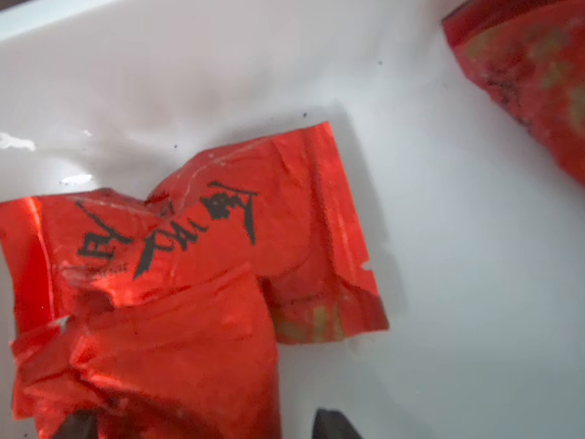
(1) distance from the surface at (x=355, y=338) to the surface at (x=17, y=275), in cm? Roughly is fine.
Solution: 9 cm.
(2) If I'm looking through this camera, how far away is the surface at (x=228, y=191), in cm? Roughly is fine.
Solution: 11 cm.
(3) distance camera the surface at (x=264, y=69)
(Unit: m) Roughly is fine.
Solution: 0.11 m.
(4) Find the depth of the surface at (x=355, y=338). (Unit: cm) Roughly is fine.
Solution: 13 cm.
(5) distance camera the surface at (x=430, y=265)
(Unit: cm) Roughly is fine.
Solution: 14 cm.
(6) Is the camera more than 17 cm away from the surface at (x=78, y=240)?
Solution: No.
